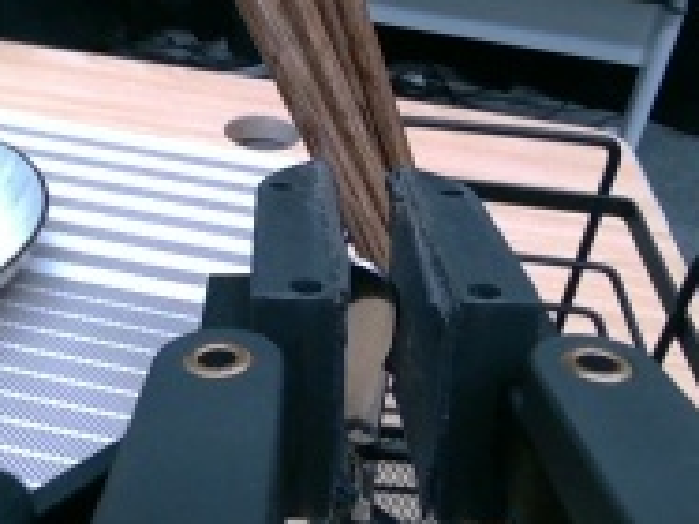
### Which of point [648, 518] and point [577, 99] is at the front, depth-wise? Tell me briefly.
That's point [648, 518].

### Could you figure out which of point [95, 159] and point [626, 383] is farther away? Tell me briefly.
Point [95, 159], it's more distant.

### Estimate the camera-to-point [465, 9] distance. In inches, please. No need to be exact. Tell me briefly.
About 74 inches from the camera.

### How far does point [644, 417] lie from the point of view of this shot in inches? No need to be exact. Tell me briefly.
Roughly 3 inches.

